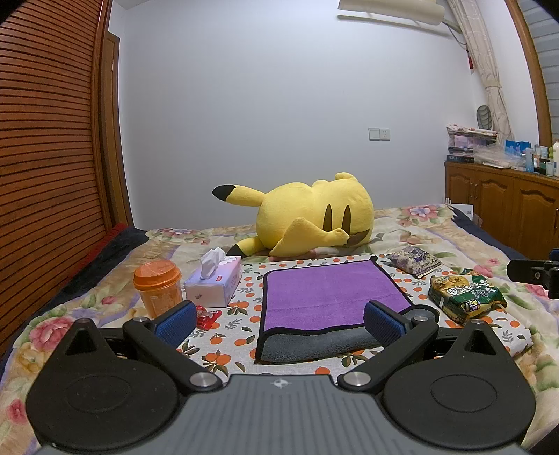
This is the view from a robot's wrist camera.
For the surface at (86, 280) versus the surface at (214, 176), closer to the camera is the surface at (86, 280).
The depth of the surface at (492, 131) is 136 centimeters.
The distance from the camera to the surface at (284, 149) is 177 centimeters.
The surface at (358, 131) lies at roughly 173 centimeters from the camera.
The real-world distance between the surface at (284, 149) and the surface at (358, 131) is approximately 57 centimeters.
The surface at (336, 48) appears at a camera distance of 153 centimeters.
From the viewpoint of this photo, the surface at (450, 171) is 172 centimeters away.
